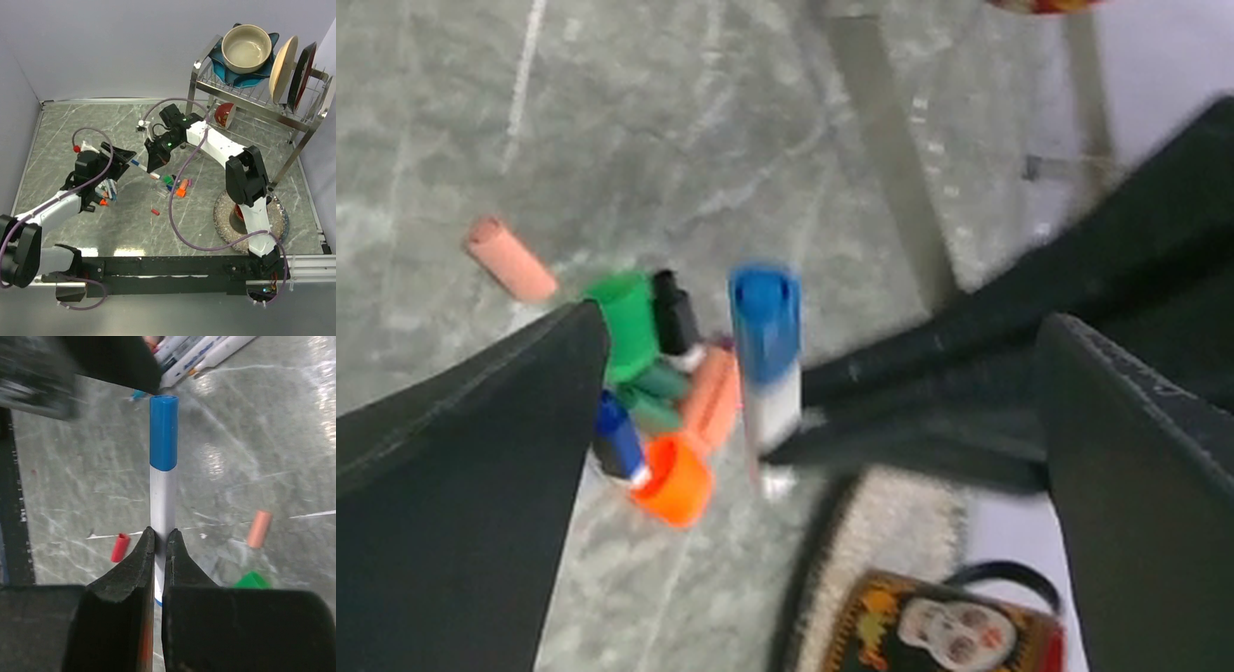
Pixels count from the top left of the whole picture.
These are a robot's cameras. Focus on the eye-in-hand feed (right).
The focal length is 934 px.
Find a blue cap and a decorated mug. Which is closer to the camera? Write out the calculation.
Blue cap: pixel (764, 315), depth ≈ 15.9 cm
Decorated mug: pixel (943, 670), depth ≈ 47.7 cm
Compare the depths: 15.9 < 47.7
Closer to the camera: blue cap
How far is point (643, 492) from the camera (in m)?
0.346
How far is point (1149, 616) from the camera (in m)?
0.093
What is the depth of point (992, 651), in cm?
47.8
